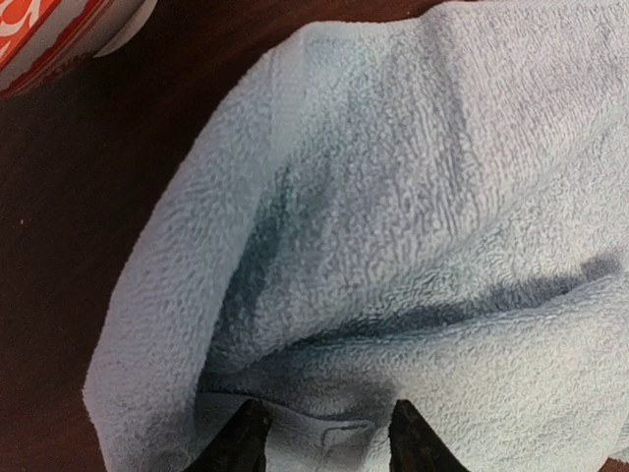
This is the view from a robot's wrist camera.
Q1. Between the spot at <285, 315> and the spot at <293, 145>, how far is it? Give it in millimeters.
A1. 47 millimeters

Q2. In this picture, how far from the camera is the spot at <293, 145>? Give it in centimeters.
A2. 9.1 centimeters

